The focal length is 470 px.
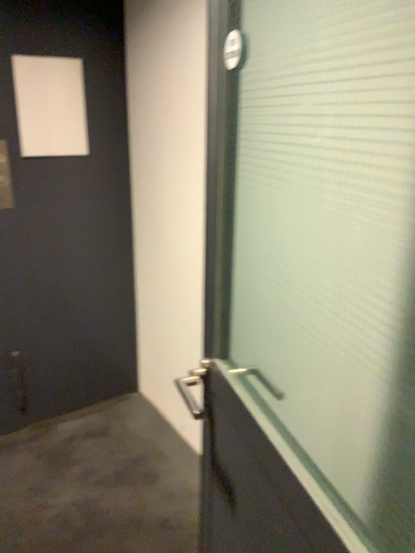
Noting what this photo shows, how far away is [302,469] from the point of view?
0.73 meters

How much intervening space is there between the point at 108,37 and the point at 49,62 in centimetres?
29

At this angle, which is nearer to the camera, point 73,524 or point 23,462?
point 73,524

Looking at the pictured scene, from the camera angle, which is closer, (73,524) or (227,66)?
(227,66)

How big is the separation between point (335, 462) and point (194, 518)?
4.76ft

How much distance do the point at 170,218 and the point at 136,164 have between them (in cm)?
43

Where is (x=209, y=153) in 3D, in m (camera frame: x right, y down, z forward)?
(0.01, -0.23, 0.93)

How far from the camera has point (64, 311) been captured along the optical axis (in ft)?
7.91

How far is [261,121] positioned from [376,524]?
0.60m

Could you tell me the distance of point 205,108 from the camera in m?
0.96

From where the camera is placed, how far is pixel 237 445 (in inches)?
37.0

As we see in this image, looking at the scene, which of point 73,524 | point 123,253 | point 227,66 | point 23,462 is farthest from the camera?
point 123,253

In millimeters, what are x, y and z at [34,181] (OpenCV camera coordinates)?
(-801, -414, 2172)

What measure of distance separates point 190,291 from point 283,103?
1.51 metres

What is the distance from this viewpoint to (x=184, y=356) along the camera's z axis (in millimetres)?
2279

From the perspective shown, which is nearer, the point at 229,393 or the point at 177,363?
the point at 229,393

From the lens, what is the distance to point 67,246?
2.33 meters

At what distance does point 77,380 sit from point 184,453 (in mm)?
738

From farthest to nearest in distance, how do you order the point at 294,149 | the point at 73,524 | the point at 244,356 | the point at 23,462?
the point at 23,462
the point at 73,524
the point at 244,356
the point at 294,149

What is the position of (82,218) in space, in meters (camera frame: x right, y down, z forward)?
(-0.62, -0.26, 2.34)

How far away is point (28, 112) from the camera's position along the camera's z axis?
81.0 inches

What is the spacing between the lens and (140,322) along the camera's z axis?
8.51 ft

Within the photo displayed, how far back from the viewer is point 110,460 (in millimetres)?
2225
